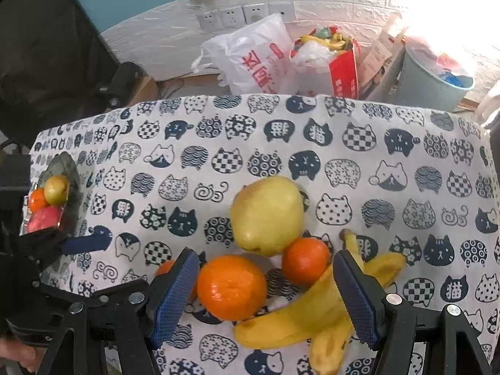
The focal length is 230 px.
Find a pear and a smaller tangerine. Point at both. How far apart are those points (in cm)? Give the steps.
Pear: pixel (266, 212), depth ≈ 19.1 cm
Smaller tangerine: pixel (305, 260), depth ≈ 18.9 cm
Gap in the image plane ≈ 5.4 cm
Depth gap = 19.1 - 18.9 = 0.2 cm
Straight-line distance = √(gap in the image plane² + depth gap²) = √(5.4² + 0.2²) = 5.4 cm
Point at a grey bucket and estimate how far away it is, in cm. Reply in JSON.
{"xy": [421, 88], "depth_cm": 46.5}
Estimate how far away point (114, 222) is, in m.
0.259
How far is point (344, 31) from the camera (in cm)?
52.0
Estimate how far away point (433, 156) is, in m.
0.221
